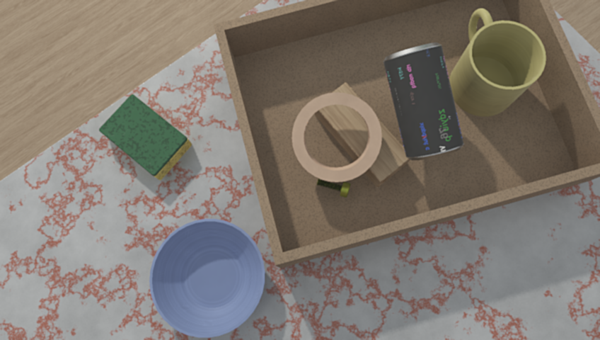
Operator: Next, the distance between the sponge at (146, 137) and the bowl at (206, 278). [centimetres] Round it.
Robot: 19 cm
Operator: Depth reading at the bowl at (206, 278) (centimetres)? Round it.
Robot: 59 cm
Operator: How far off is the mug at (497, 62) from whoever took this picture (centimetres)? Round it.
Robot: 64 cm
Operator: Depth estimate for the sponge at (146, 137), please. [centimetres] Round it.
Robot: 61 cm
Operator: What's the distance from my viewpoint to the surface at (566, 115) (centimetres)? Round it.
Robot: 59 cm
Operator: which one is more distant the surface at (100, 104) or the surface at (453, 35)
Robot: the surface at (100, 104)
